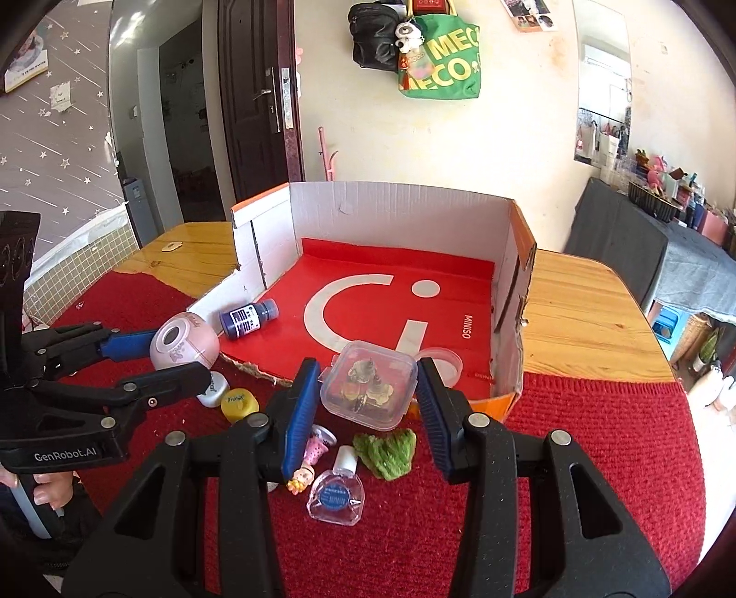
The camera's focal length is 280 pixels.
Work out how far the spot at (563, 109) is from the camera's viewpoint. Tell me briefly. Answer: That's 0.803 metres.
How far is the purple bottle from where the picture was taken? Tell me briefly. Answer: It's 0.256 metres away.
Compute the depth of the spot at (415, 267) in camera coordinates. Tell me briefly. Answer: I'd estimate 0.348 metres.
